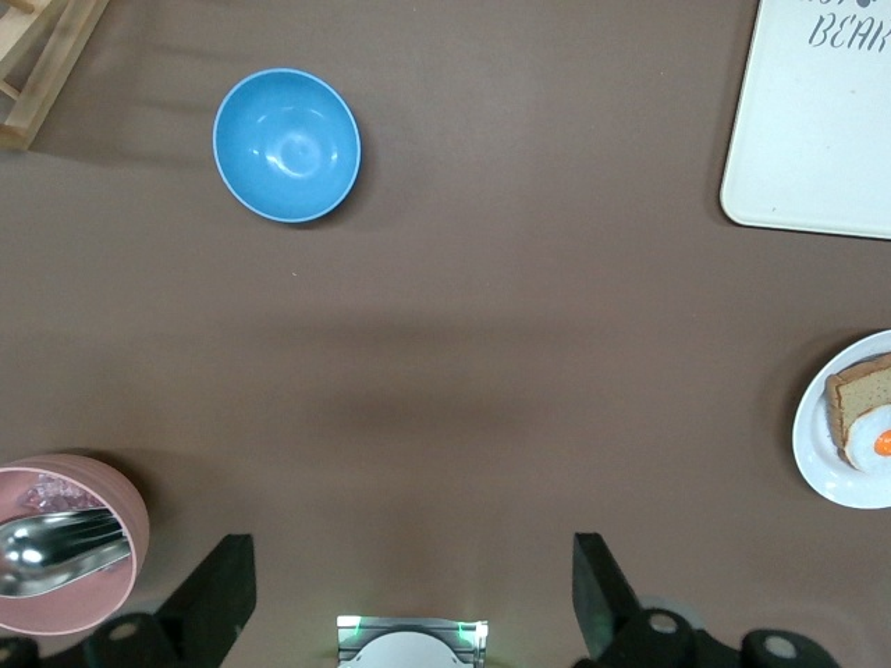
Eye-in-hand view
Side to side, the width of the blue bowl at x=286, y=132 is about 13 cm.
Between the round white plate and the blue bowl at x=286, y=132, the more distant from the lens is the round white plate.
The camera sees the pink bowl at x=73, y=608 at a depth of 59 cm.
